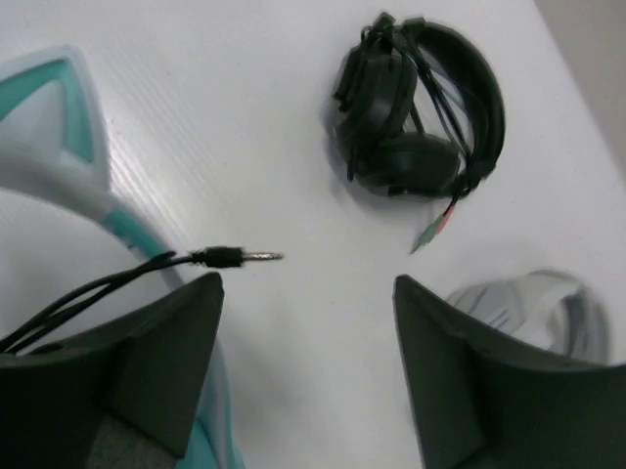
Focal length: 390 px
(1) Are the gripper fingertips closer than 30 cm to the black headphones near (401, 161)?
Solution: yes
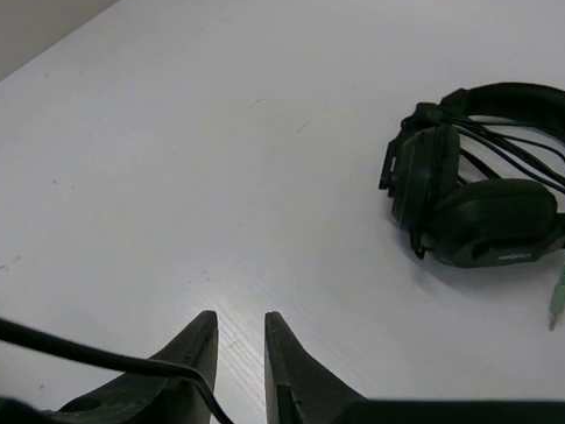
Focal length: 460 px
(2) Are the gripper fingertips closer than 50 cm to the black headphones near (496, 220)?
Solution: yes
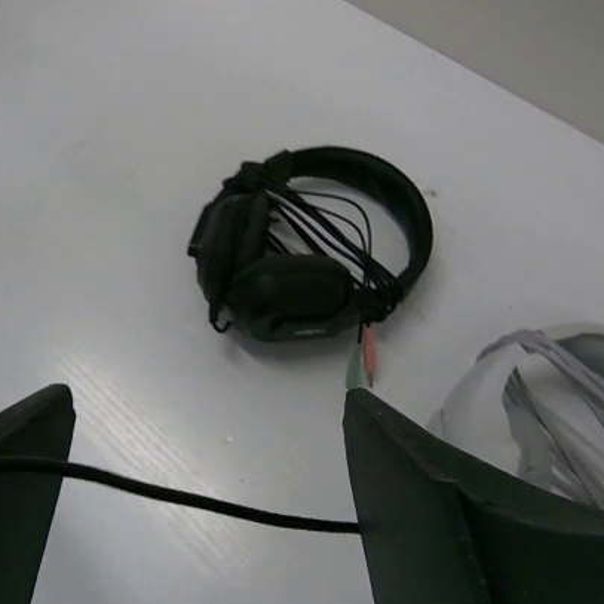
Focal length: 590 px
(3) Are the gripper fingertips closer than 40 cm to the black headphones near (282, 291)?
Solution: yes
